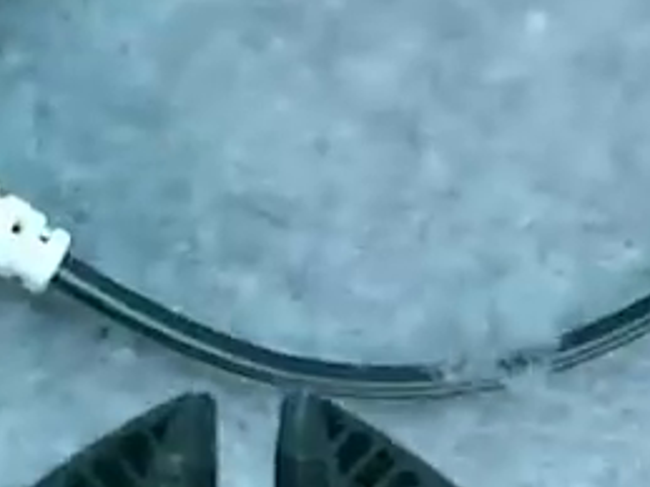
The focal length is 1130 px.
Does point column 156, row 169 fall at a range of less than 400 mm from the camera? Format: JSON
=> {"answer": true}
Depth to point column 297, row 79, please. Use mm. Format: JSON
=> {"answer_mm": 150}
Depth estimate for point column 452, row 151, please. Use mm. Format: JSON
=> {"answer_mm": 153}
What is the depth value of point column 330, row 420? Use mm. Format: JSON
=> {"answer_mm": 121}
How far is point column 330, row 420 located from point column 297, row 79? Use mm. Format: JSON
=> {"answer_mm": 50}
